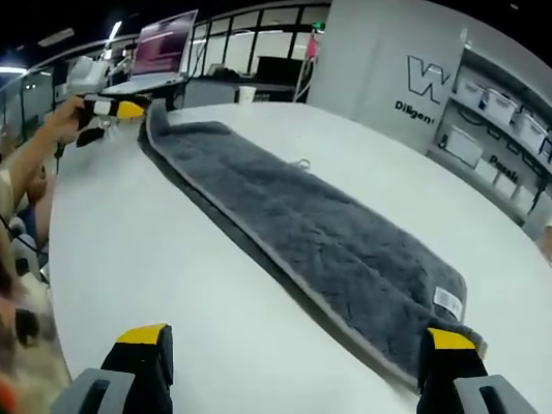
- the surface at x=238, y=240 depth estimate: 23 cm
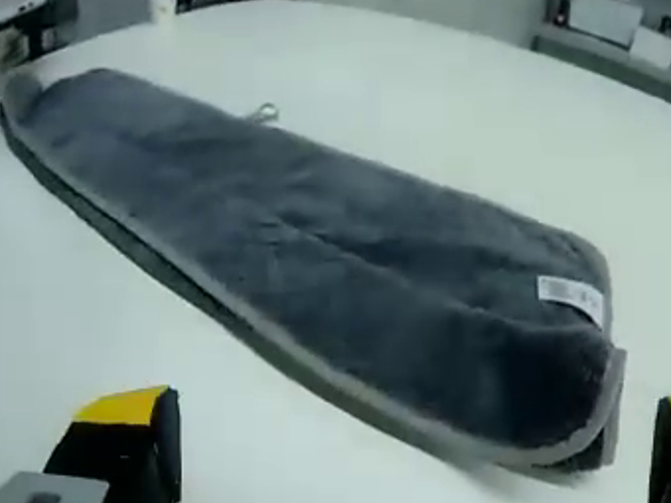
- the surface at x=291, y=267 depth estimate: 24 cm
